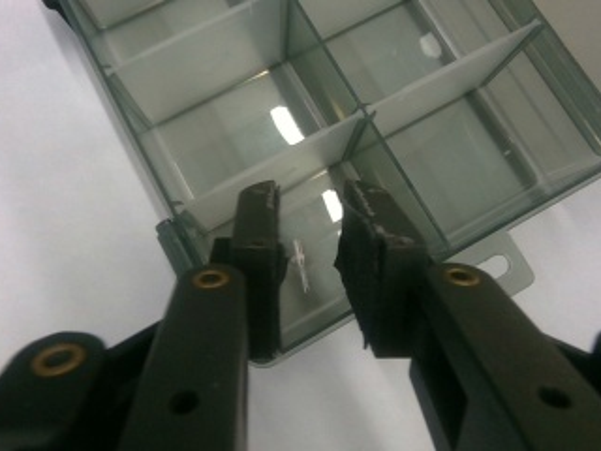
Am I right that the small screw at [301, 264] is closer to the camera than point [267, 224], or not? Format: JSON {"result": false}
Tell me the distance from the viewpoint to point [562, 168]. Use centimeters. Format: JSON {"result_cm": 16.7}
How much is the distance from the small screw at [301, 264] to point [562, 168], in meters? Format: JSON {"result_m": 0.111}
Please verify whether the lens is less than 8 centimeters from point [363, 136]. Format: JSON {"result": false}
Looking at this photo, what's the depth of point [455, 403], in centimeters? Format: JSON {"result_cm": 6.5}
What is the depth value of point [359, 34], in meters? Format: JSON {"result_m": 0.171}
